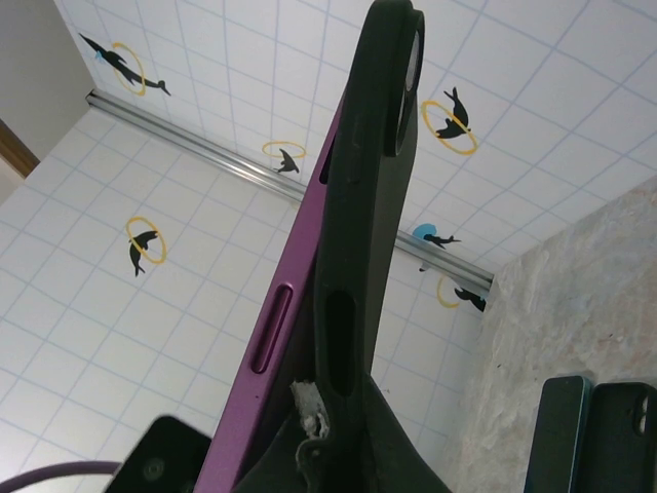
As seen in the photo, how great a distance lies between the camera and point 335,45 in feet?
1.744

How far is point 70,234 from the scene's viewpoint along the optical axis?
77.5 cm

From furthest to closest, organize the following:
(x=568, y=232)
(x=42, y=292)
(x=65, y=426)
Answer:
(x=42, y=292)
(x=65, y=426)
(x=568, y=232)

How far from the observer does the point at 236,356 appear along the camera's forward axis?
74.4 cm

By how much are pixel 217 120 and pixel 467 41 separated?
50.9 centimetres

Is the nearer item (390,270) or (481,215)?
(481,215)

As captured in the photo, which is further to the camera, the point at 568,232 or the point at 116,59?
the point at 116,59

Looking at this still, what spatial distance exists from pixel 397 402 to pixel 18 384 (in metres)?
0.664

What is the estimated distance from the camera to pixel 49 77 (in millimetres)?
1765

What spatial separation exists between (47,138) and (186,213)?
171.8 centimetres

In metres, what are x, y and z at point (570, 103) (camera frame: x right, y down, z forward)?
(0.276, -0.167, 0.462)

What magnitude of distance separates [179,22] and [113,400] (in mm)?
629

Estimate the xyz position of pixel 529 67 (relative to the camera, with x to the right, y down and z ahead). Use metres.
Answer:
(0.221, -0.202, 0.447)

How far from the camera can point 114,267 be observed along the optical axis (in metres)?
0.767

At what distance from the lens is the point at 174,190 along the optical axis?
0.842m

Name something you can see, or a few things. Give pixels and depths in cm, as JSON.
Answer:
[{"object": "black phone case", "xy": [361, 256], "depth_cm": 6.8}]

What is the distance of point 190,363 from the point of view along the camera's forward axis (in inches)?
28.64

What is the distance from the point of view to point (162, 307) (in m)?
0.755
